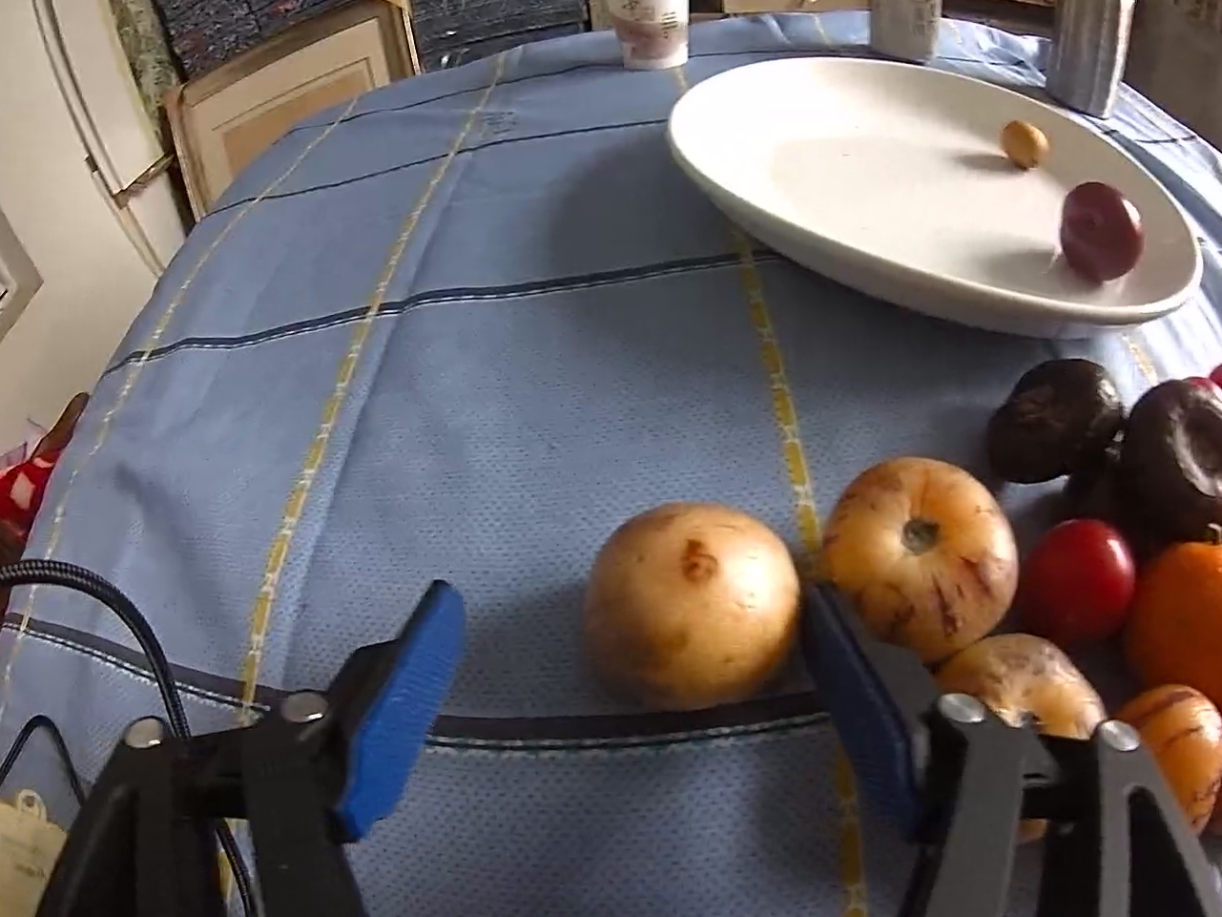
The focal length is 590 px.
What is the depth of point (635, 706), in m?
0.124
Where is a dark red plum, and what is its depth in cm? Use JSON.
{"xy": [1102, 231], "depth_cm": 15.9}
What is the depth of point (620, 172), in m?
0.281
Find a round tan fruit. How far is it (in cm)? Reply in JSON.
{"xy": [693, 604], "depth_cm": 10.0}
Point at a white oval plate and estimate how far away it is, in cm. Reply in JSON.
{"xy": [839, 176], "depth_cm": 24.3}
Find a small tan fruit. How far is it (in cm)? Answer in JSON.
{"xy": [1025, 142], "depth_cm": 22.4}
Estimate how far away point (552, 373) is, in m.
0.193
